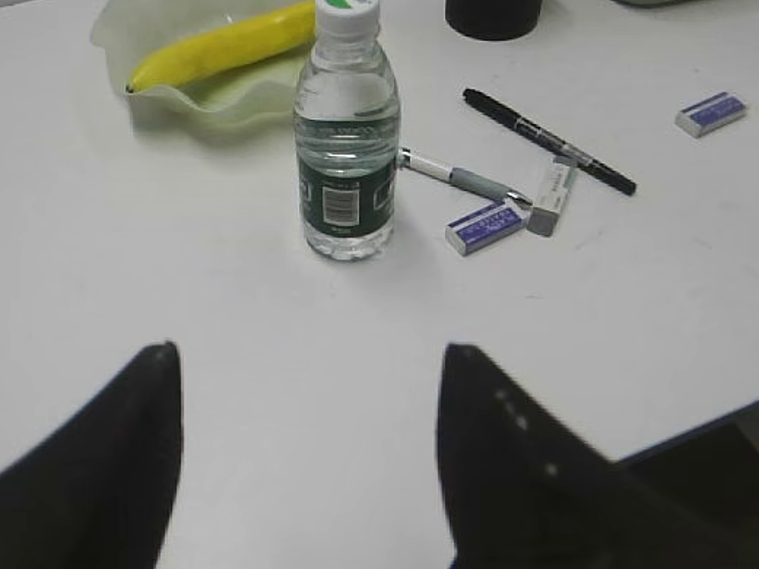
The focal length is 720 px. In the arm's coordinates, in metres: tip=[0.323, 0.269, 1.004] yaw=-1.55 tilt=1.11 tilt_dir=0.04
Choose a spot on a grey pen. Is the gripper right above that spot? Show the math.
Grey pen: pixel (456, 177)
Spot straight below the gripper: below the image
Error right in the image ~ 0.096 m
Error up in the image ~ 0.283 m
Image right, in the arm's axes = (cos(yaw), sin(yaw)) = (cos(-1.55), sin(-1.55)) = (0.021, -1.000)
Image up, in the arm's axes = (-sin(yaw), cos(yaw)) = (1.000, 0.021)
Move = error right * image right + error up * image up = 0.096 * (0.021, -1.000) + 0.283 * (1.000, 0.021) = (0.285, -0.090) m
New position = tip + move = (0.323, 0.269) + (0.285, -0.090) = (0.608, 0.179) m
Length of the move = sqrt(0.285**2 + (-0.090)**2) = 0.299 m
Lined up (within 0.02 m)? 0.299 >= 0.02, so no
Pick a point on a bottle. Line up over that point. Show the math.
Bottle: pixel (348, 94)
Spot straight below the gripper: below the image
Error right in the image ~ 0.020 m
Error up in the image ~ 0.229 m
Image right, in the arm's axes = (cos(yaw), sin(yaw)) = (cos(-1.55), sin(-1.55)) = (0.021, -1.000)
Image up, in the arm's axes = (-sin(yaw), cos(yaw)) = (1.000, 0.021)
Move = error right * image right + error up * image up = 0.020 * (0.021, -1.000) + 0.229 * (1.000, 0.021) = (0.229, -0.015) m
New position = tip + move = (0.323, 0.269) + (0.229, -0.015) = (0.552, 0.254) m
Length of the move = sqrt(0.229**2 + (-0.015)**2) = 0.229 m
Already lined up (within 0.02 m)? 0.229 >= 0.02, so no
